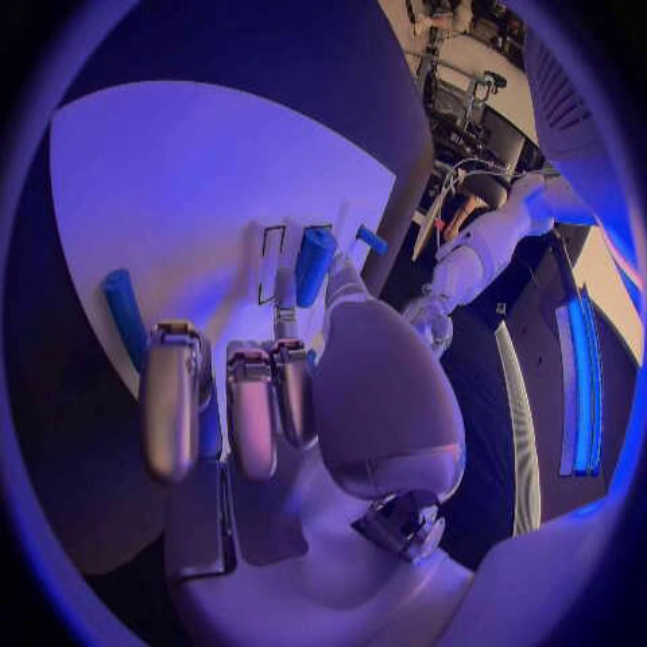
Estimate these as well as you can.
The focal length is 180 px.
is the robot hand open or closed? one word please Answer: closed
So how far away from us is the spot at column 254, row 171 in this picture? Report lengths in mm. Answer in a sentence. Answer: It's about 97 mm away.
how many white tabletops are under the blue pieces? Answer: just one
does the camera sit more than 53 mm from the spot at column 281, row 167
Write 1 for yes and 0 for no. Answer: 1
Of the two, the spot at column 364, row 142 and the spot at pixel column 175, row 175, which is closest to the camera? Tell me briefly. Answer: Closer: the spot at pixel column 175, row 175
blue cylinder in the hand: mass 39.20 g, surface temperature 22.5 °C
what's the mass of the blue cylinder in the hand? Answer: the blue cylinder's mass is 39.20 g.
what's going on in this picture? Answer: a robot hand is holding a blue cylinder over a white table with other blue pieces on it, with another robot arm and some cluttered equipment in the background.
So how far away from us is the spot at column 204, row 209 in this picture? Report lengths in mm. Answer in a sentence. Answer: It's about 85 mm away.
